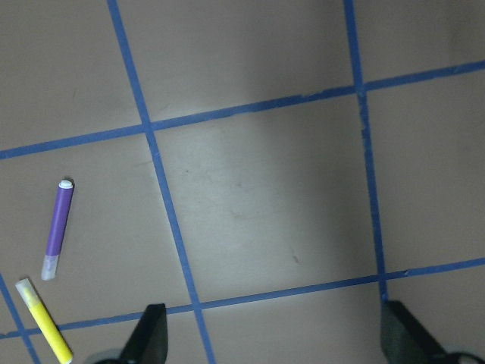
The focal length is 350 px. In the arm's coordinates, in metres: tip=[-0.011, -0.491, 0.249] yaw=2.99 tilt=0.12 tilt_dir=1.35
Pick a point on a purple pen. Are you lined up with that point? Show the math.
Purple pen: pixel (64, 191)
Spot straight below the gripper: (258, 180)
Gap right in the image ~ -0.224 m
Gap up in the image ~ -0.006 m
Image right, in the arm's axes = (cos(yaw), sin(yaw)) = (cos(2.99), sin(2.99)) = (-0.989, 0.151)
Image up, in the arm's axes = (-sin(yaw), cos(yaw)) = (-0.151, -0.989)
Move = gap right * image right + gap up * image up = -0.224 * (-0.989, 0.151) + (-0.006) * (-0.151, -0.989) = (0.222, -0.028) m
New position = tip + move = (-0.011, -0.491) + (0.222, -0.028) = (0.211, -0.519) m
Length of the move = sqrt(0.222**2 + (-0.028)**2) = 0.224 m
Lined up (within 0.02 m)? 0.224 >= 0.02, so no
